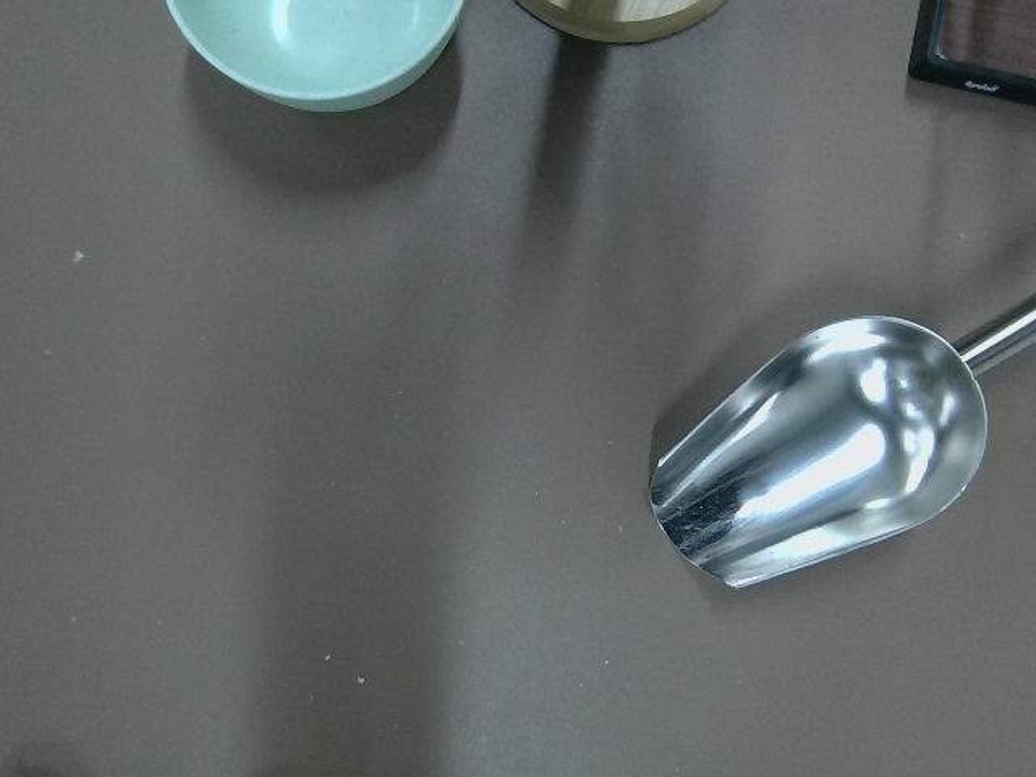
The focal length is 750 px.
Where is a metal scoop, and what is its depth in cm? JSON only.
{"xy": [826, 447], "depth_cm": 34.9}
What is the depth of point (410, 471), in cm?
36.3
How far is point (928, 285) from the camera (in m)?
0.371
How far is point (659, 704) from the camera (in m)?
0.359
